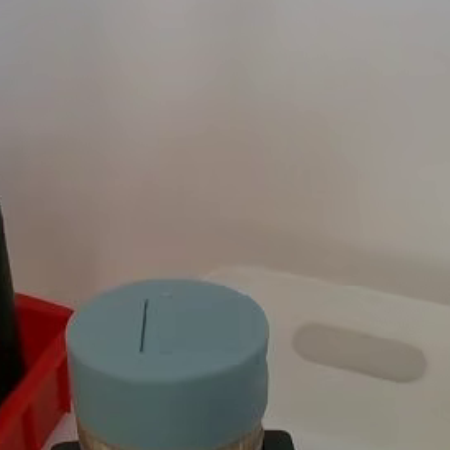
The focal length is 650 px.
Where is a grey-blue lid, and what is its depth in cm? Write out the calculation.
Pixel: (168, 367)
Edges: (69, 367), (266, 367)
Span in pixels = 266 − 69 = 197 px
Real span ≈ 4.2 cm
Distance = focal length × real span ÷ span in pixels = 650 × 4.2 ÷ 197 = 13.9 cm
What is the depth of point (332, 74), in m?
0.387
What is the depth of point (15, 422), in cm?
35.1
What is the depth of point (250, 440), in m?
0.141
